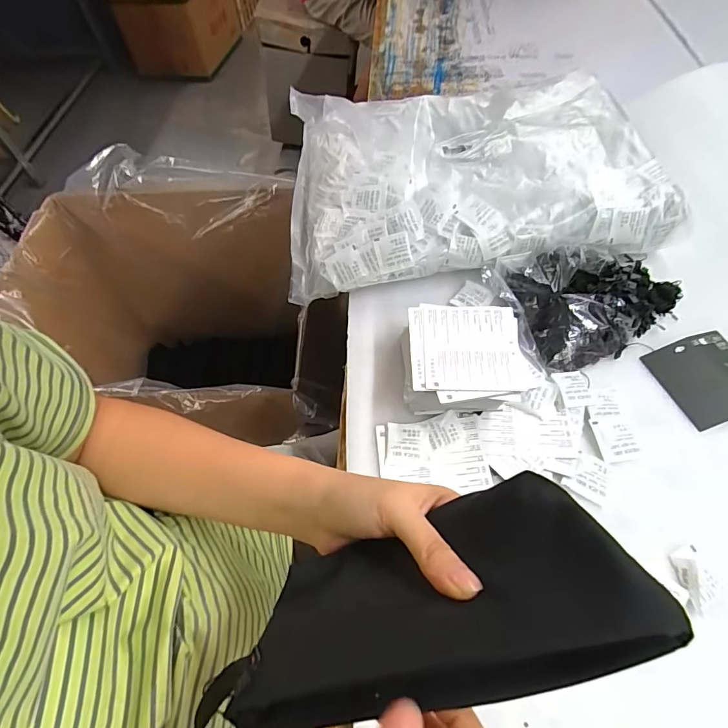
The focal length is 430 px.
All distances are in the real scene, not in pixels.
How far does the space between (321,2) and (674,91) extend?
1.642m

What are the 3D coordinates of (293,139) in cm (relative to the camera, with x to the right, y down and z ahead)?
(-38.2, -121.3, 230.0)

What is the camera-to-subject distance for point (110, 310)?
1.178 meters

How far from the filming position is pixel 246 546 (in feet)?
1.232

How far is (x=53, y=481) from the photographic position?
22.6cm

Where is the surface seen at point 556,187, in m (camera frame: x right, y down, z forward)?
(0.226, -0.207, 0.498)

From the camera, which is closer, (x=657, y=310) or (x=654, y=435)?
(x=654, y=435)

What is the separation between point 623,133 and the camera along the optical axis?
1.762 feet

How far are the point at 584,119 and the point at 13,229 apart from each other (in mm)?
1463

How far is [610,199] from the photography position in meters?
0.486

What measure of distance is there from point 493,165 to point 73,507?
529mm

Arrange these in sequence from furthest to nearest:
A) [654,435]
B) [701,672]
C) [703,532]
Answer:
1. [654,435]
2. [703,532]
3. [701,672]

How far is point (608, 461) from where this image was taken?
1.293 ft

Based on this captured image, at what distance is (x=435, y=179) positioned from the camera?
0.509 m

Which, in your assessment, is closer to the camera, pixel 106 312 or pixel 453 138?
pixel 453 138

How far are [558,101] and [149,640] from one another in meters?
0.767

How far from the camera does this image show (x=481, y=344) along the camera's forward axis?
1.367 feet

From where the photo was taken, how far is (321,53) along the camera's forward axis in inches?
74.21

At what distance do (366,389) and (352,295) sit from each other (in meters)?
0.129

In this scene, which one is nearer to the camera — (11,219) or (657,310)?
(657,310)

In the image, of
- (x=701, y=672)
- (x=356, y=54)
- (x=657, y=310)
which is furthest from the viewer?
(x=356, y=54)

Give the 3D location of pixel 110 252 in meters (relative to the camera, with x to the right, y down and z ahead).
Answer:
(-0.635, -0.281, 1.066)

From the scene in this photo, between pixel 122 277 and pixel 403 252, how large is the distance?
0.937m
